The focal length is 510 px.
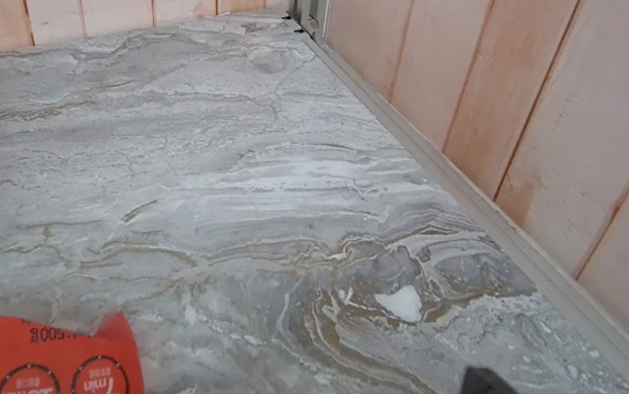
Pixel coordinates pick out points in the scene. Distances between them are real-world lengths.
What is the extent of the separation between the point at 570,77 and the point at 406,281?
0.155 metres

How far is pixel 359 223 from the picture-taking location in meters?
0.301

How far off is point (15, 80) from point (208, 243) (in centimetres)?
22.2

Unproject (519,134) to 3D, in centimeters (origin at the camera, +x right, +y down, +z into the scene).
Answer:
(13.0, -4.2, 36.7)

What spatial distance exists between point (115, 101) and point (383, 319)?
0.232 m

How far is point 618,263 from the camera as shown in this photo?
334 millimetres

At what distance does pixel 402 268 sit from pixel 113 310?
14.7 centimetres

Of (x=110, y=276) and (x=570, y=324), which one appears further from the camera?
(x=570, y=324)

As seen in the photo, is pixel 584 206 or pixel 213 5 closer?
pixel 584 206

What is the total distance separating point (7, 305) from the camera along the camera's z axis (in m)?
0.230

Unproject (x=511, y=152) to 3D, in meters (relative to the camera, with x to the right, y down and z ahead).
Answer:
(0.128, -0.032, 0.377)

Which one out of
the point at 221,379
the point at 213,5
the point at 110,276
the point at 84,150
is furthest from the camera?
the point at 213,5

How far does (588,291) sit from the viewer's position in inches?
14.00

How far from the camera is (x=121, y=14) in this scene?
453mm

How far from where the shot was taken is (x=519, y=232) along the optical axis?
38.3cm

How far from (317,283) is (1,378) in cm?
14.8

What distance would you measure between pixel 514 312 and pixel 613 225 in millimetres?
98

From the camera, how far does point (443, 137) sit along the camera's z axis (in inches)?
16.89

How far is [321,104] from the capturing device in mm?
379

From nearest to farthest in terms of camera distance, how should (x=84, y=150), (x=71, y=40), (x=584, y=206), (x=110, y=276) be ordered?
(x=110, y=276), (x=84, y=150), (x=584, y=206), (x=71, y=40)

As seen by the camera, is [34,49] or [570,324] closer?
[570,324]

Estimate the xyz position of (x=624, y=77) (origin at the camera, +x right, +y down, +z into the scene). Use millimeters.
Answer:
(159, -62, 300)

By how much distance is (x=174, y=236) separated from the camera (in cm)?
27.4
